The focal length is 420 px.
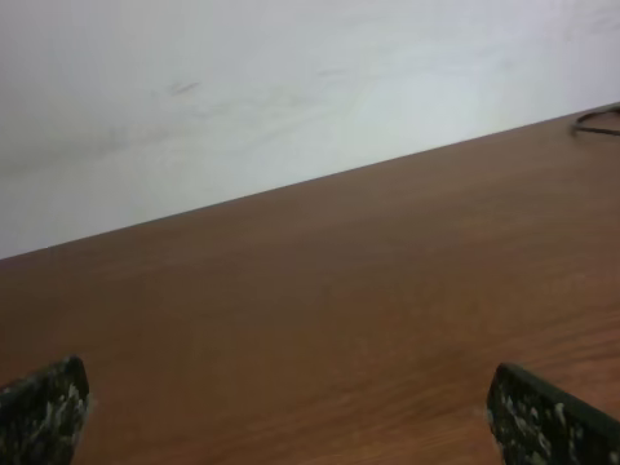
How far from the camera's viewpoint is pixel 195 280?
461 millimetres

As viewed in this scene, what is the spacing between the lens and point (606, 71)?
0.639 m

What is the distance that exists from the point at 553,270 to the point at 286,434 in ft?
0.863

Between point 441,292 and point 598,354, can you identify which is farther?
point 441,292

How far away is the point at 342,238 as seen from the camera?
1.565 ft

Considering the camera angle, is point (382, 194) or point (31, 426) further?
point (382, 194)

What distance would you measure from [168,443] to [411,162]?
486 mm

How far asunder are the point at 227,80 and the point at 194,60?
0.049 metres

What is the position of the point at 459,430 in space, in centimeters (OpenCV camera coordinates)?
(9.1, 12.2, 25.8)

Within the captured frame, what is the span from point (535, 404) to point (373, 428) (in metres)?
0.210

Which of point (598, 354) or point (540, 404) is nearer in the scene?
point (540, 404)

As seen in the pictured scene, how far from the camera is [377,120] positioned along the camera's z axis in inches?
24.20

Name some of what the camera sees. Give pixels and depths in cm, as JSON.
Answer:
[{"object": "white wall", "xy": [270, 78], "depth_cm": 56.0}]

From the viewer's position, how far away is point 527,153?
22.64 inches

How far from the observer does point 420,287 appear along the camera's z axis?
0.381m

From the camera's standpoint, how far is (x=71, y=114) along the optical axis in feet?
1.764

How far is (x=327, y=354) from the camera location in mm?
333

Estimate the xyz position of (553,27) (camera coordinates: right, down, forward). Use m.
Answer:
(0.341, -0.287, 0.594)
